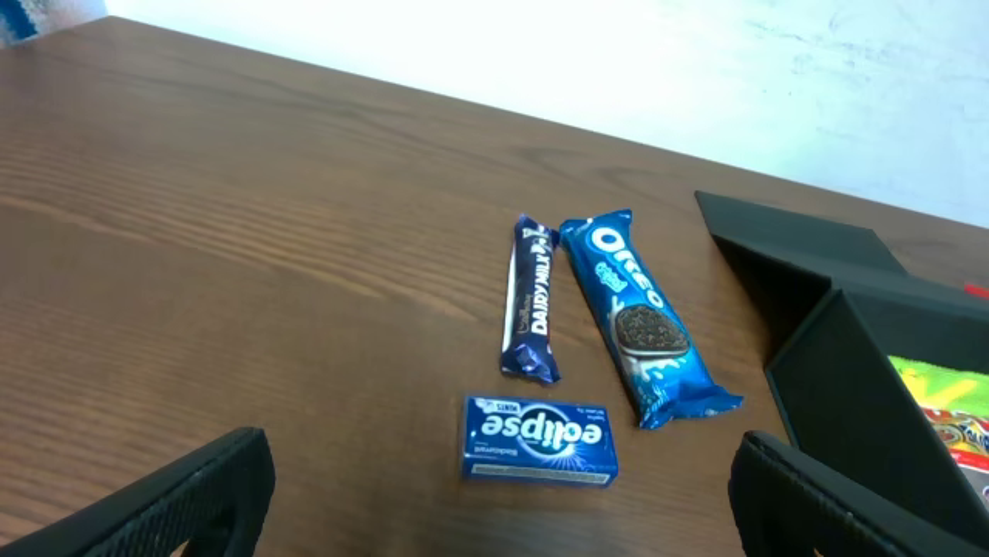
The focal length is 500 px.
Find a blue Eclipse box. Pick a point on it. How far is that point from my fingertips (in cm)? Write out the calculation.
Where the fingertips would meet: at (493, 456), depth ≈ 9.5 cm
Blue Eclipse box: at (541, 441), depth ≈ 24.6 cm
Forward = object depth − fingertip depth = 24.6 − 9.5 = 15.1 cm
Right of the fingertips ≈ 2.2 cm
Down from the fingertips ≈ 4.6 cm
Straight-line distance = √(forward² + right² + down²) = √(15.1² + 2.2² + 4.6²) = 15.9 cm
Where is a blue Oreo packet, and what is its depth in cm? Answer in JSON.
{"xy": [674, 392], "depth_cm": 27.0}
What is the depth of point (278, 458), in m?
0.238
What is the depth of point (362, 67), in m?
0.596
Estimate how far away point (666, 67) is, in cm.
55.6
